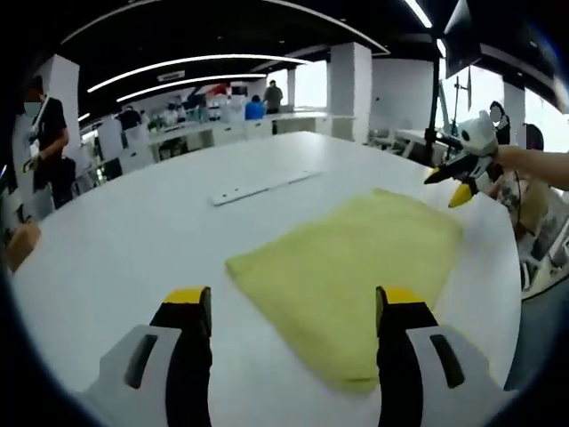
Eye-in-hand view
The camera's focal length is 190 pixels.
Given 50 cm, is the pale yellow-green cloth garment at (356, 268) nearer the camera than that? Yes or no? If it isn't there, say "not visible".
Yes
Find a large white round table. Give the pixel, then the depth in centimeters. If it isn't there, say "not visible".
(133, 239), 25.8 cm
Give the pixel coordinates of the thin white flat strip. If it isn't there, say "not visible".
(262, 187)
